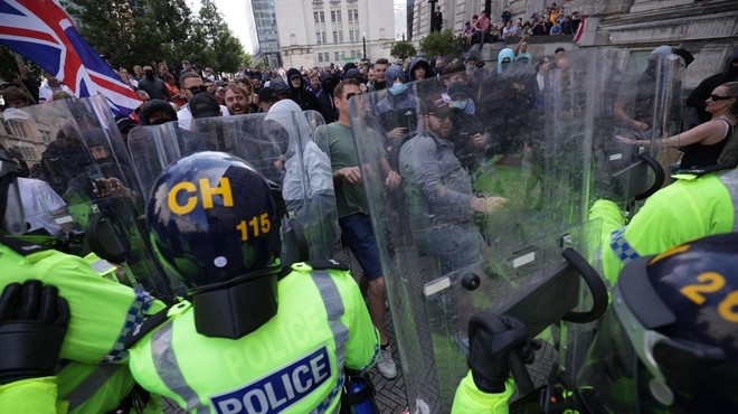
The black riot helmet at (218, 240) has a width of 27.8 centimetres.
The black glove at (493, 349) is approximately 11.3 centimetres in width.
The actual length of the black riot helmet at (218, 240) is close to 41.1 centimetres.
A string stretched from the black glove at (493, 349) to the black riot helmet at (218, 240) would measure 63.9 centimetres.
